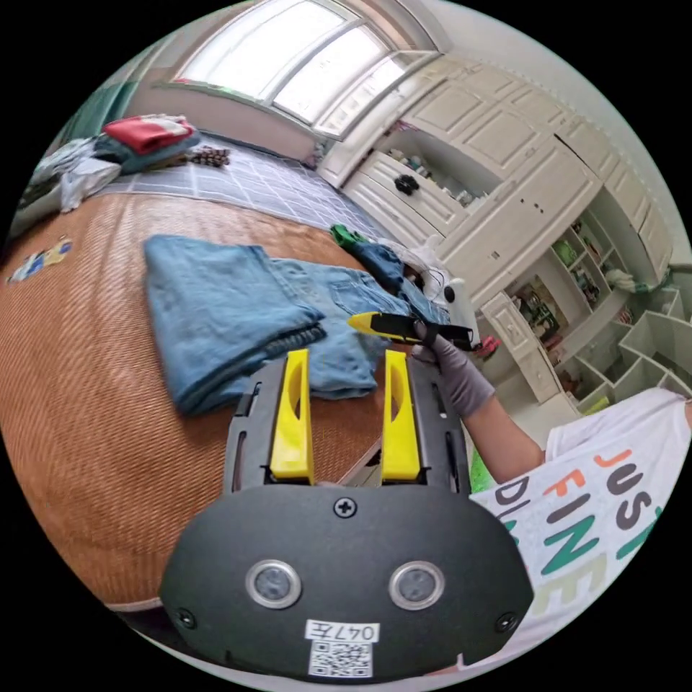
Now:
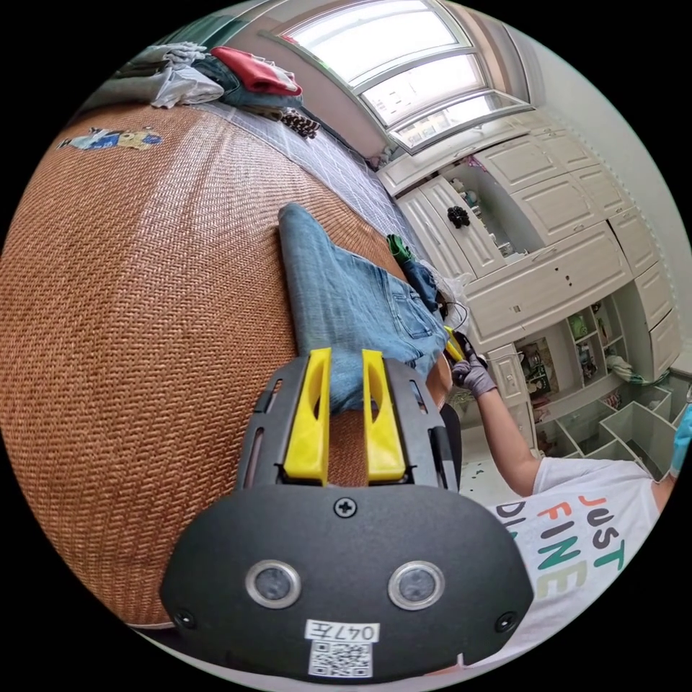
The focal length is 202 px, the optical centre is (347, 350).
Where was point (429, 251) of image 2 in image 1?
[389, 227]
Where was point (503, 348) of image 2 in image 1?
[495, 299]
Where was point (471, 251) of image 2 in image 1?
[430, 213]
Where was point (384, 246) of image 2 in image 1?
[326, 240]
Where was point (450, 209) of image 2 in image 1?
[396, 180]
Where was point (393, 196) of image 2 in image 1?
[338, 187]
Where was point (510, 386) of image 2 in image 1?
[515, 336]
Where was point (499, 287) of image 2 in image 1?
[470, 239]
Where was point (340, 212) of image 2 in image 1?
[259, 225]
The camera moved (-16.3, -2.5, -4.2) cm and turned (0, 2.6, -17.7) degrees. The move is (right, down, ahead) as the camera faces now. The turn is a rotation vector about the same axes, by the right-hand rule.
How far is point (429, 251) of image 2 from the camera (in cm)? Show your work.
In image 1: (389, 227)
Lens distortion: too large to triangulate
Depth by eye ≈ 191.0 cm
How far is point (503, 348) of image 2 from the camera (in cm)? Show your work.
In image 1: (495, 299)
Lens distortion: too large to triangulate
Depth by eye ≈ 152.6 cm
